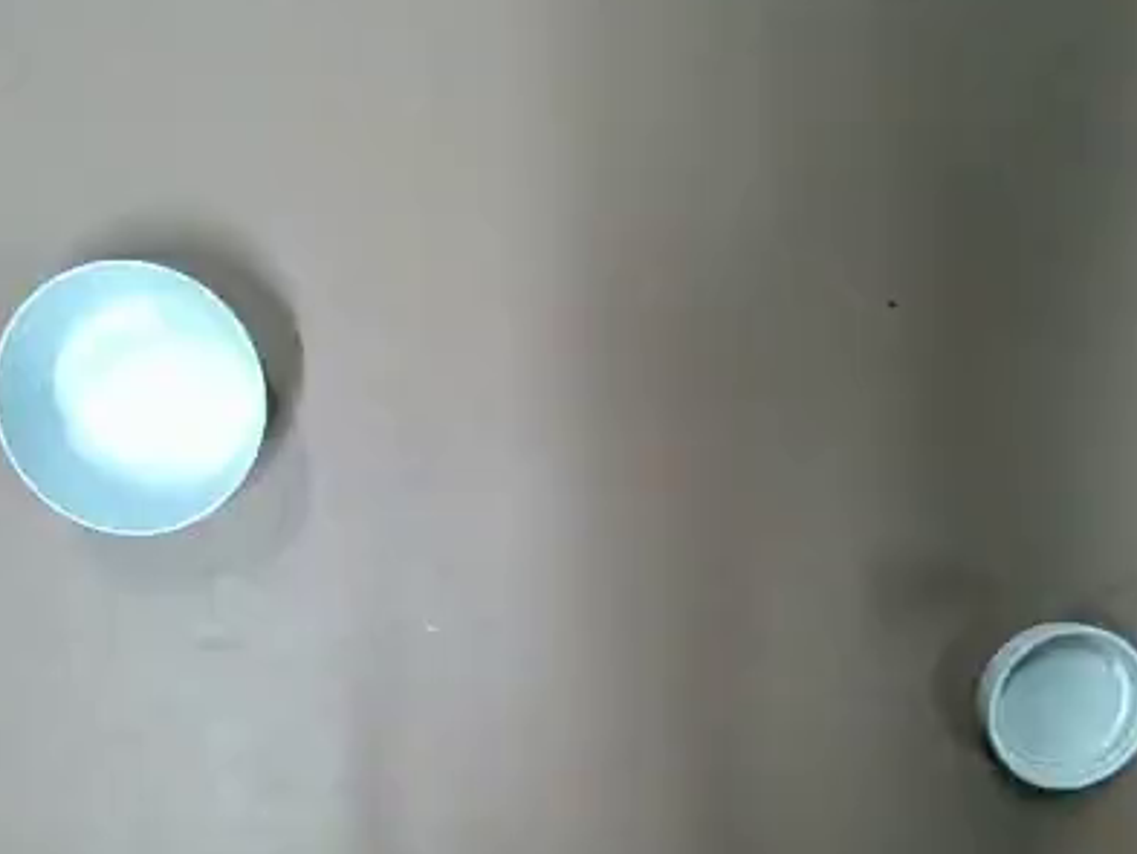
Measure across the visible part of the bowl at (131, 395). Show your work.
Physical size ≈ 12.1 cm
Edges: (130, 261), (130, 534)
Apparent size = 534 - 261 = 273 px
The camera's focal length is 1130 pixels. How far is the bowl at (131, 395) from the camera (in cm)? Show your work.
Distance from the camera = focal length · physical size / apparent size = 1130 · 12.1 / 273 = 50.1 cm
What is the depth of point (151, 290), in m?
0.506
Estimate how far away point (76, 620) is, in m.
0.550
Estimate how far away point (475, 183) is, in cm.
51.8
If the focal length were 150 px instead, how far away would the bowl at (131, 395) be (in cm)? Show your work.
Distance from the camera = focal length · physical size / apparent size = 150 · 12.1 / 273 = 6.6 cm
